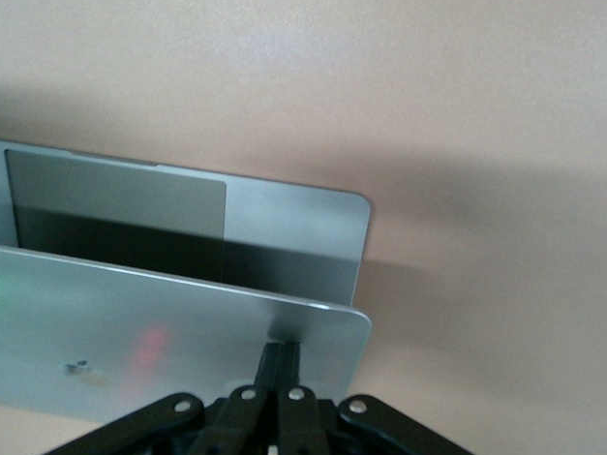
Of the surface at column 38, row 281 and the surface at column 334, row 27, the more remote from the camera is the surface at column 334, row 27.
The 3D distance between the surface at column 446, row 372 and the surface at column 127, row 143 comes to 25.4 centimetres.
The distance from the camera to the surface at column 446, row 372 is 25.5 centimetres.
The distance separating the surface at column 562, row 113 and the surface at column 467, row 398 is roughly 19.4 centimetres.
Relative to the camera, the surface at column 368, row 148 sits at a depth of 21.1 centimetres.
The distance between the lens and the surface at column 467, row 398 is 26.1 centimetres.
